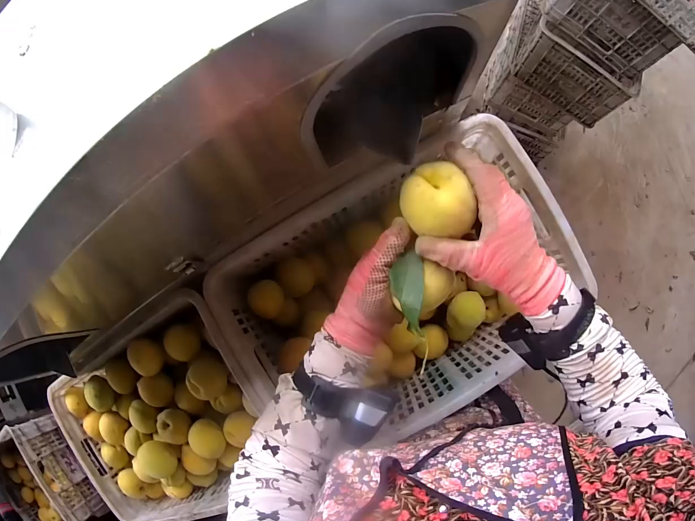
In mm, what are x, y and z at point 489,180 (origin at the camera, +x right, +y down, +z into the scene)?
(124, -70, 280)

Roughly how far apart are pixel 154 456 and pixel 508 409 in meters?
0.613

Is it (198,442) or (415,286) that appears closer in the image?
(415,286)

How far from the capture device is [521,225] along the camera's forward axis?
0.900ft

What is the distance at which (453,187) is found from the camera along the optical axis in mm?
283

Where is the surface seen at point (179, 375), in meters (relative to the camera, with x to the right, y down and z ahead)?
(-0.329, 0.224, 0.594)

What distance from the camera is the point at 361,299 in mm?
329

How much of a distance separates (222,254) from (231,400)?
27.1cm

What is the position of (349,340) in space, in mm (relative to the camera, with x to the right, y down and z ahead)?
(1, 79, 337)

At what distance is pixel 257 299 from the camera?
59.1cm

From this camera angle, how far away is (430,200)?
28.7 cm

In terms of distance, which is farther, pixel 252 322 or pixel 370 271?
pixel 252 322

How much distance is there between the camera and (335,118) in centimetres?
36.7

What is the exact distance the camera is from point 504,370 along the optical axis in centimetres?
45.0

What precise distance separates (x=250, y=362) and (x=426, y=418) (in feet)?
0.891

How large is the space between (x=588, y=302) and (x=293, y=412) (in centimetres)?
32.0

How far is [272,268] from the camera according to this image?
2.078 ft

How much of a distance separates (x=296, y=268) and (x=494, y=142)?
42.5 cm

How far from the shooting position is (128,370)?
1.861 feet

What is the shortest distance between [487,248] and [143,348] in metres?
0.579
